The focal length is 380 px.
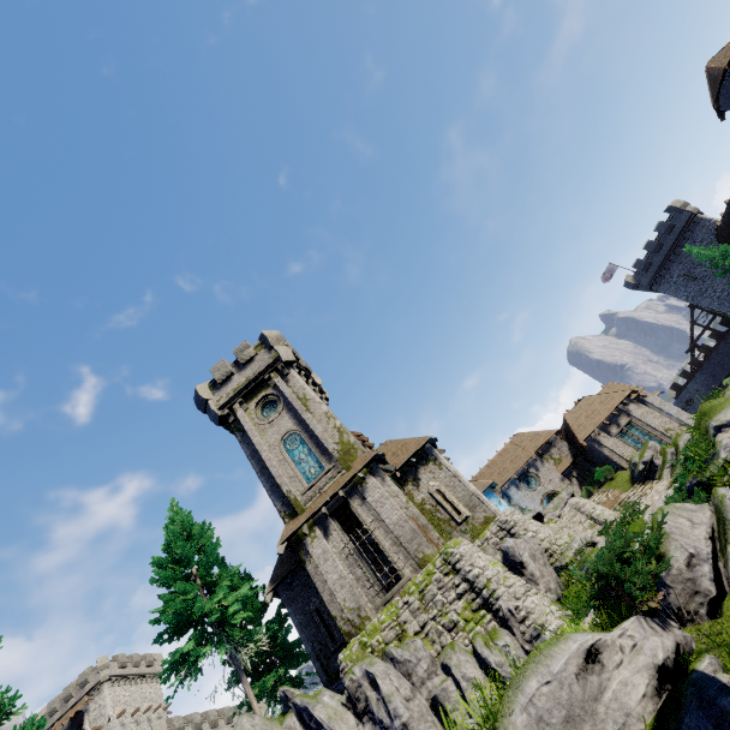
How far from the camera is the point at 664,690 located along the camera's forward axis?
6.22 m

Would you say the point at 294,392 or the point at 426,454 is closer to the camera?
the point at 426,454

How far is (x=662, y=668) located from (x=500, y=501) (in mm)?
29679

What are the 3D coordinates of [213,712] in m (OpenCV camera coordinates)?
(-19.21, 43.87, 48.29)

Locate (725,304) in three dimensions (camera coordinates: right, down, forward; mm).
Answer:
(44094, -7345, 46858)

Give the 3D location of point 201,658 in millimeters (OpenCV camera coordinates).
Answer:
(-6976, 12479, 16271)

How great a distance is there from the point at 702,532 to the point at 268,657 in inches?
896

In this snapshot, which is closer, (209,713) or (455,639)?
(455,639)

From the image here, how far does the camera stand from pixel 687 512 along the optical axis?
365 inches

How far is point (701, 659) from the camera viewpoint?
6286 mm

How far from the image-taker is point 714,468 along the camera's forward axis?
405 inches

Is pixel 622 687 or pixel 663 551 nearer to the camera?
pixel 622 687

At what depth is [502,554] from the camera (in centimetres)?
1651

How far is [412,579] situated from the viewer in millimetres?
17070

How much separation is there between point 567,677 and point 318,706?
1245 cm

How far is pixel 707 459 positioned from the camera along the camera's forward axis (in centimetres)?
1134

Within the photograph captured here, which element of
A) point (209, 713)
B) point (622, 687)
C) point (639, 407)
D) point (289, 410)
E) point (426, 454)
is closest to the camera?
point (622, 687)

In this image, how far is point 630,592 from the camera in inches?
287

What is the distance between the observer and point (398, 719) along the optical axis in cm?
1191

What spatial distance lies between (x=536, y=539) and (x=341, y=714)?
10.7 meters

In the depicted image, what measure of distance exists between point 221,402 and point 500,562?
20.3m

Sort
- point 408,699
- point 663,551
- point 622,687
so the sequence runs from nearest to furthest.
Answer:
point 622,687 < point 663,551 < point 408,699

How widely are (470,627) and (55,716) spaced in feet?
232
